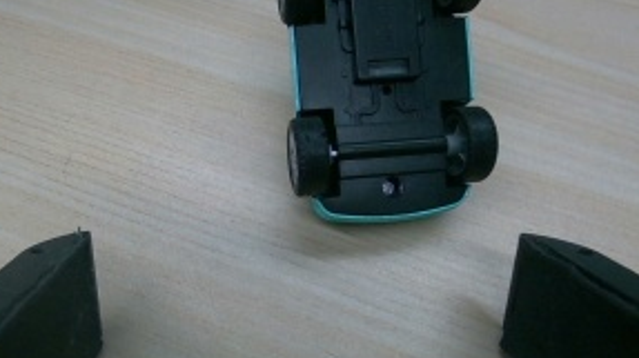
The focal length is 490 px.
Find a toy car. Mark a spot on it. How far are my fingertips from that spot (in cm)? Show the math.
Where the fingertips would meet: at (297, 252), depth ≈ 11.2 cm
Toy car: at (390, 141), depth ≈ 10.2 cm
Ahead = object depth - fingertip depth = 10.2 - 11.2 = -1.0 cm
Right of the fingertips ≈ 1.9 cm
Down from the fingertips ≈ -2.4 cm
Total distance = sqrt(ahead^2 + right^2 + down^2) = sqrt((-1.0)^2 + 1.9^2 + (-2.4)^2) = 3.2 cm
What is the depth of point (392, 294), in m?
0.10
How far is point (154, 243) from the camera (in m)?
0.11
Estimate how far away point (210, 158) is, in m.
0.12
